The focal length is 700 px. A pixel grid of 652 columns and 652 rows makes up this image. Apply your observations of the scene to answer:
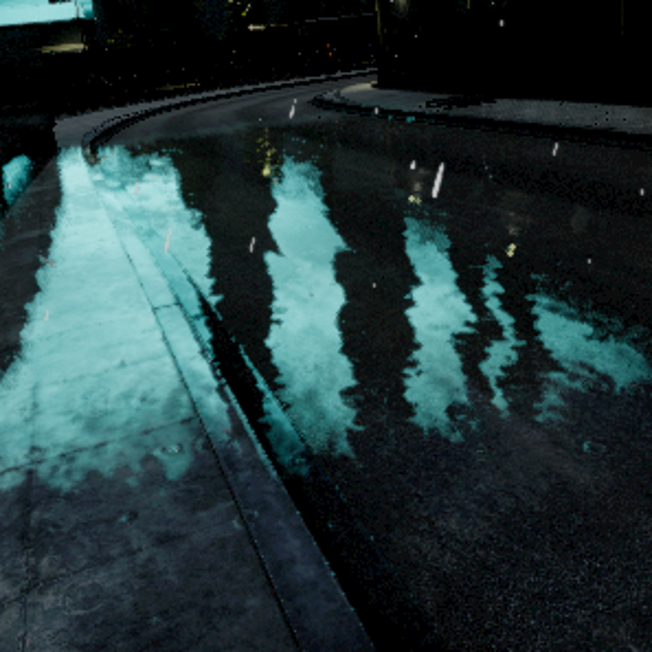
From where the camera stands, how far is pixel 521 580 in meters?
4.30

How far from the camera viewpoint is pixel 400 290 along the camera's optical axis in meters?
8.77

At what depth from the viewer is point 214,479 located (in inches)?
200

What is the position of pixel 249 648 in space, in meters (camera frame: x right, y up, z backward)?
(-0.37, -1.52, -3.75)

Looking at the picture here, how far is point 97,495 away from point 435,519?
229cm

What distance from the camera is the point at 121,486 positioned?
5.14 m

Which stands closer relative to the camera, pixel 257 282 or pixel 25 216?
pixel 257 282

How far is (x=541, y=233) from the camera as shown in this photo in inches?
405

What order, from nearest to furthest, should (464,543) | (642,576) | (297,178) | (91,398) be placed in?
(642,576) < (464,543) < (91,398) < (297,178)

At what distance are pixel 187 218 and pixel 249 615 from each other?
35.6 feet

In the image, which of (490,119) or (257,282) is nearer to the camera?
(257,282)

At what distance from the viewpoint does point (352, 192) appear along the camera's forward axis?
47.4ft

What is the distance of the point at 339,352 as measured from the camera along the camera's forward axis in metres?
7.35

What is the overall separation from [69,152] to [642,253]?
21.5 m

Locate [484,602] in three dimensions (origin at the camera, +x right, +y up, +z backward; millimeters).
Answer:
(873, -1472, -4196)

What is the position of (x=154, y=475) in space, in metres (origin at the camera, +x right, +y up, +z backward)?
(-1.20, -1.00, -5.22)

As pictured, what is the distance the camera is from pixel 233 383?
6.83 m

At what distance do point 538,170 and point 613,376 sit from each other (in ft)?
30.2

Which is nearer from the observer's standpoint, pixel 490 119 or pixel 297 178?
pixel 297 178

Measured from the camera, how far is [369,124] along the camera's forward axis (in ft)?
82.7

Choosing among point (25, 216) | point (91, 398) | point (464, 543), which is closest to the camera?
point (464, 543)

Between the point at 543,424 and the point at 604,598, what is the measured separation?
5.74 ft

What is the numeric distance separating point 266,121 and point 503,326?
24.8 meters
